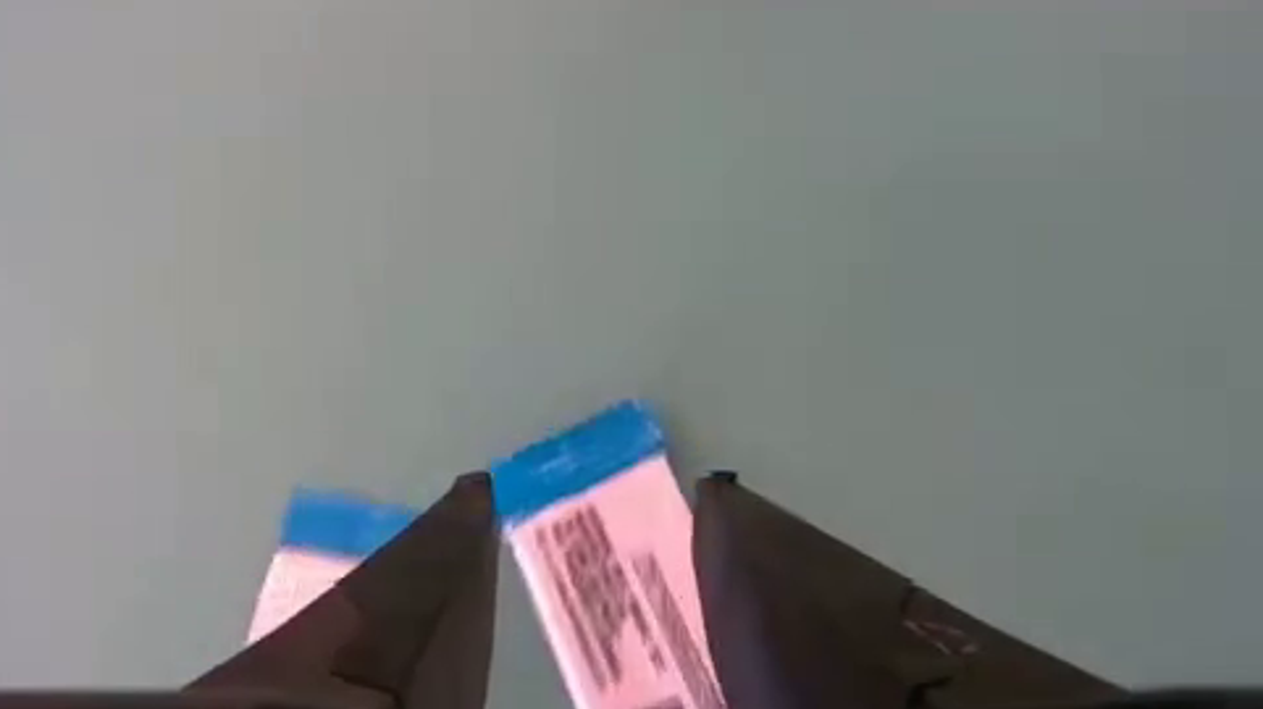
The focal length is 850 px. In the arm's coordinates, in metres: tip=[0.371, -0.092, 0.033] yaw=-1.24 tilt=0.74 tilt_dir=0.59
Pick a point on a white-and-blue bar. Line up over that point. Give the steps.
White-and-blue bar: pixel (620, 607)
Where the gripper would land: (625, 549)
Error right in the picture ≈ -0.001 m
Error up in the picture ≈ -0.009 m
Picture right, in the arm's axes = (cos(yaw), sin(yaw)) = (cos(-1.24), sin(-1.24)) = (0.325, -0.946)
Picture up, in the arm's axes = (-sin(yaw), cos(yaw)) = (0.946, 0.325)
Move = error right × picture right + error up × picture up = -0.001 × (0.325, -0.946) + (-0.009) × (0.946, 0.325) = (-0.009, -0.002) m
New position = tip + move = (0.371, -0.092) + (-0.009, -0.002) = (0.362, -0.094) m
Length of the move = √((-0.009)² + (-0.002)²) = 0.009 m
Lined up before moving (within 0.02 m)? 0.009 < 0.02, so yes
